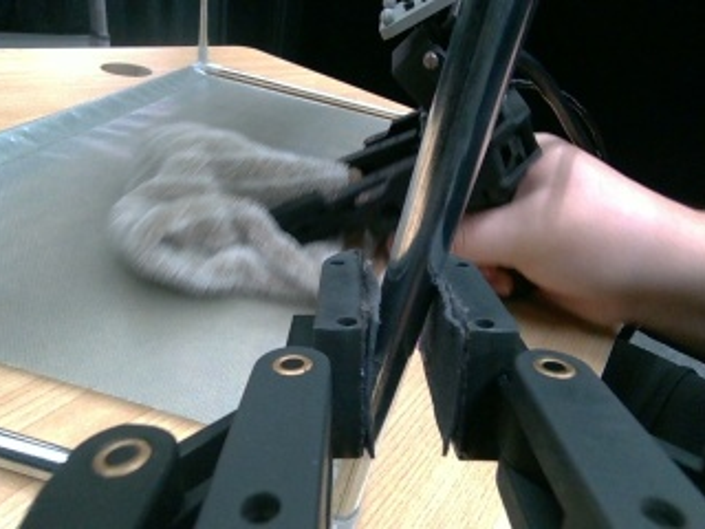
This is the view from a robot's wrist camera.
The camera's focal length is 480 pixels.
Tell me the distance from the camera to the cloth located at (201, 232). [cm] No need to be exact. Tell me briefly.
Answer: Maybe 23 cm.
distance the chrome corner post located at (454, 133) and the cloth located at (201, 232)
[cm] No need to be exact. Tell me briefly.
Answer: Best guess: 18 cm.
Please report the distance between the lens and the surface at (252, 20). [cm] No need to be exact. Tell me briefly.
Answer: Approximately 141 cm.
